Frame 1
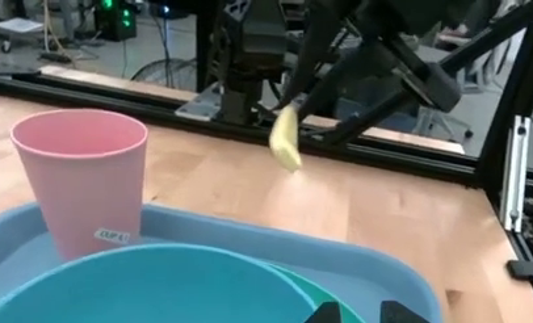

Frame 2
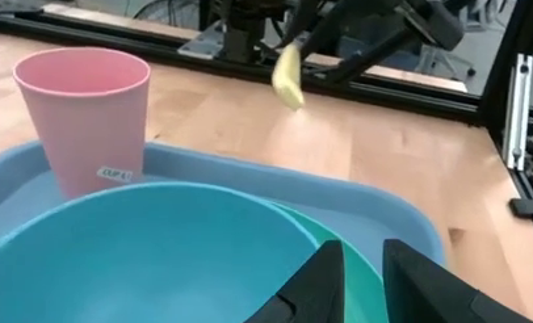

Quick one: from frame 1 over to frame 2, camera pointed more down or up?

Down.

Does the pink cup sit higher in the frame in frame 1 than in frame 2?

No.

